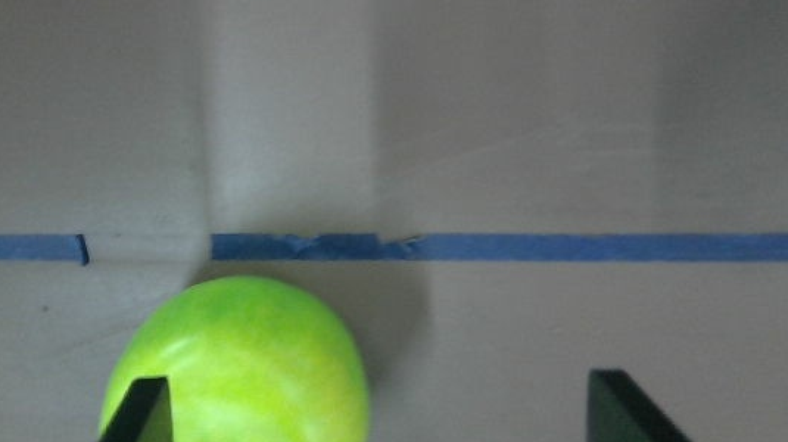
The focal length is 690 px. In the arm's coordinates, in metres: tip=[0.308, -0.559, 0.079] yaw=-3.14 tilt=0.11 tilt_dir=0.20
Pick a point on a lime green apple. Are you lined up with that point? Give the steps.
Lime green apple: at (259, 363)
Going straight down, the gripper lands at: (382, 276)
Offset right in the picture ≈ -0.033 m
Offset up in the picture ≈ -0.007 m
Picture right, in the arm's axes = (cos(yaw), sin(yaw)) = (cos(-3.14), sin(-3.14)) = (-1.000, -0.002)
Picture up, in the arm's axes = (-sin(yaw), cos(yaw)) = (0.002, -1.000)
Move = offset right · picture right + offset up · picture up = -0.033 · (-1.000, -0.002) + (-0.007) · (0.002, -1.000) = (0.033, 0.007) m
New position = tip + move = (0.308, -0.559) + (0.033, 0.007) = (0.341, -0.552) m
Length of the move = √(0.033² + 0.007²) = 0.034 m
Lined up (within 0.02 m)? 0.034 ≥ 0.02, so no
